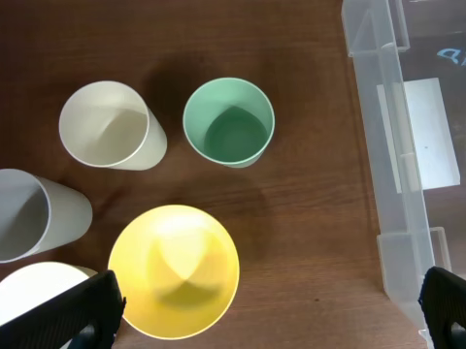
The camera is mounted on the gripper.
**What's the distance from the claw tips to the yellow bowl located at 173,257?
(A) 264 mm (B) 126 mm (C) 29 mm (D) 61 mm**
(A) 264 mm

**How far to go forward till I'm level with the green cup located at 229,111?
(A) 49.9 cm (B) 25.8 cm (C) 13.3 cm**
(B) 25.8 cm

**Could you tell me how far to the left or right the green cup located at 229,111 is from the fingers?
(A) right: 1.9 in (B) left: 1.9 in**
(B) left: 1.9 in

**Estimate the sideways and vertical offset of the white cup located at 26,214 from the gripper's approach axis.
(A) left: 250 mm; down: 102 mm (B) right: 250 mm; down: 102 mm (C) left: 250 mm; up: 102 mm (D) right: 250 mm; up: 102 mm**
(A) left: 250 mm; down: 102 mm

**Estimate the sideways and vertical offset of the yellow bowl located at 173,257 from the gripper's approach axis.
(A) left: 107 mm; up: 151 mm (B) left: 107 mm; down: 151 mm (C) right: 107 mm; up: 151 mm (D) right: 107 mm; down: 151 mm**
(B) left: 107 mm; down: 151 mm

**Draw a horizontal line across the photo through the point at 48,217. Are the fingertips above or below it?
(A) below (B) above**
(A) below

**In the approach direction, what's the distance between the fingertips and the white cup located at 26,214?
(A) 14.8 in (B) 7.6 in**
(B) 7.6 in

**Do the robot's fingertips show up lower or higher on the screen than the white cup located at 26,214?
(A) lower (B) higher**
(A) lower

